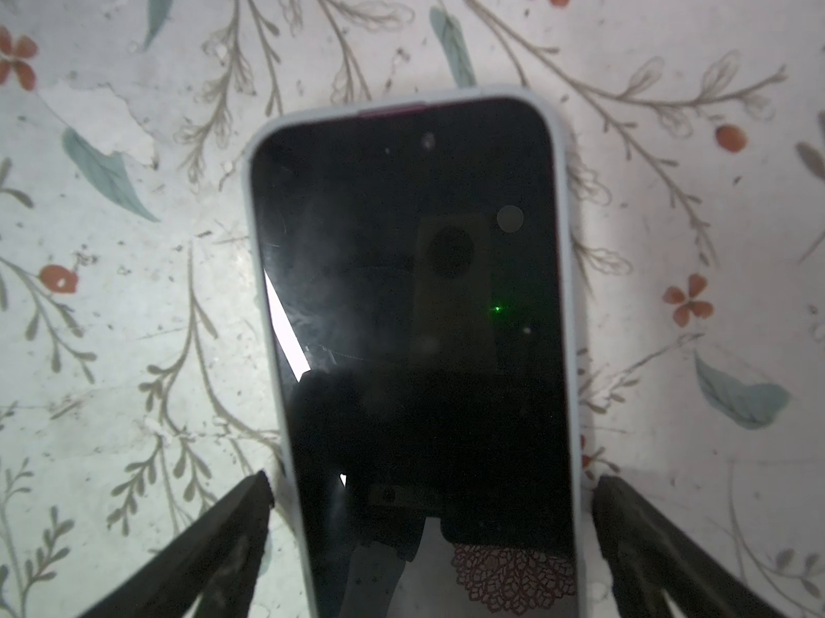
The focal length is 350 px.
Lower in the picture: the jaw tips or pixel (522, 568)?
Pixel (522, 568)

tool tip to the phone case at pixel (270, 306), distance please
About 6.4 centimeters

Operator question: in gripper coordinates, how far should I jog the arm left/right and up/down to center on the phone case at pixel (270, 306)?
4.2 centimeters left, 4.5 centimeters up

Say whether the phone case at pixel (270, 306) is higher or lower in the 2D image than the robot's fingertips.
Higher

